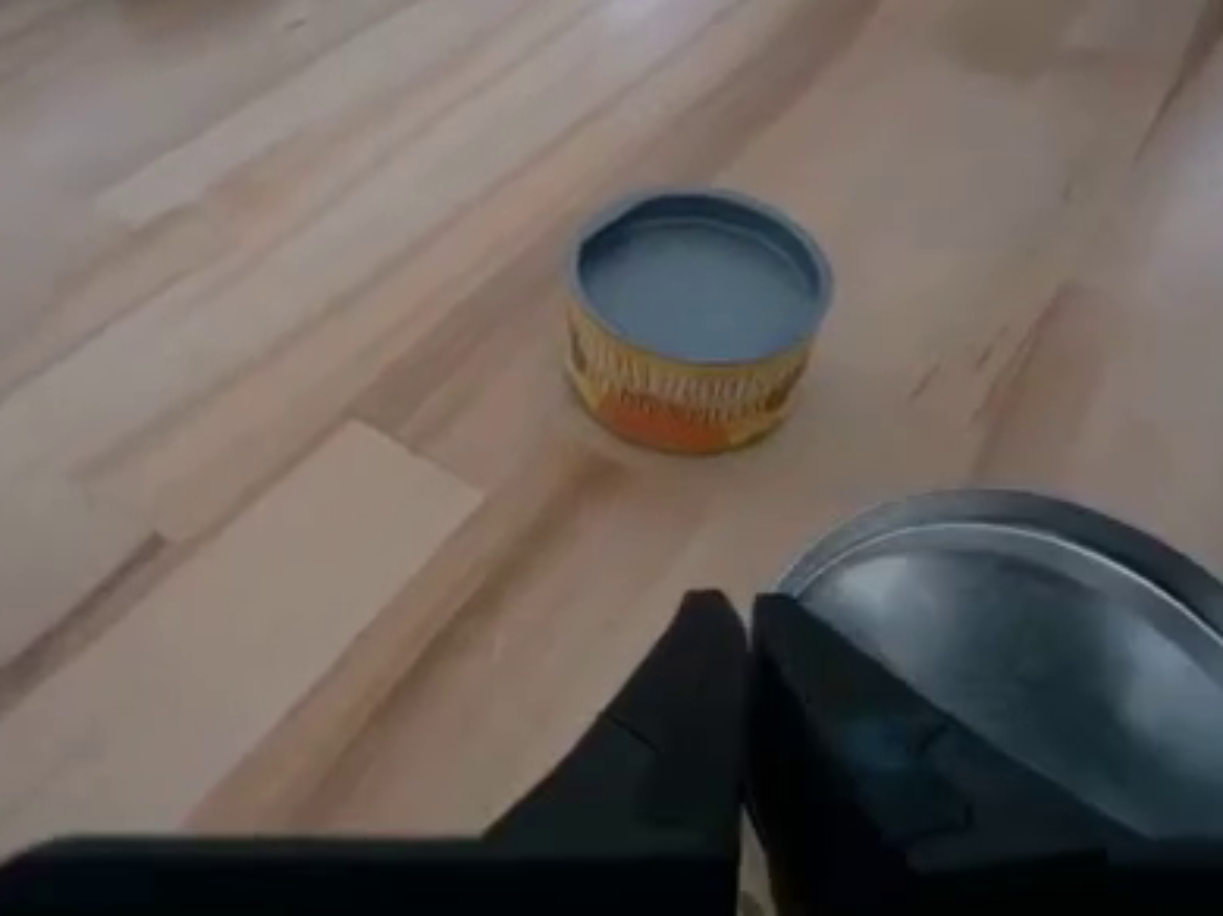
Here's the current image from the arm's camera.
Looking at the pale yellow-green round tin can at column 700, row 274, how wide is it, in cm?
6.0 cm.

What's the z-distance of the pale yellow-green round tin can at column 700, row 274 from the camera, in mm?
250 mm.

